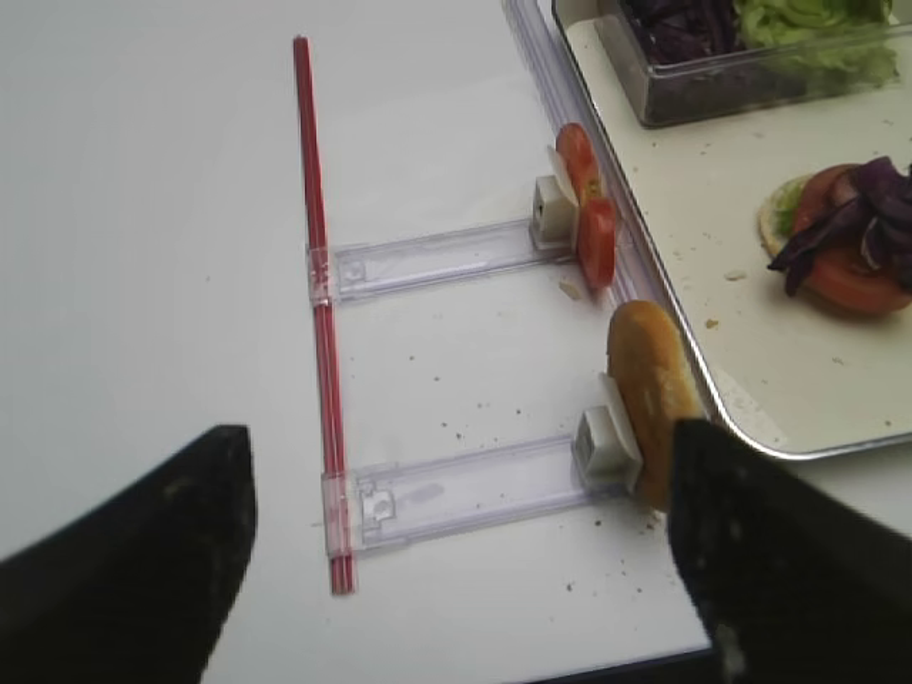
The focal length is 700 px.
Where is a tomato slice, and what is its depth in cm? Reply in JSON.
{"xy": [596, 217], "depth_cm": 34.9}
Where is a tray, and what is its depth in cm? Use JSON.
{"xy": [808, 384], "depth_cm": 35.1}
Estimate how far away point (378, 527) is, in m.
0.325
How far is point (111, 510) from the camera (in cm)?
8.8
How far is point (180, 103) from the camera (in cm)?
49.6
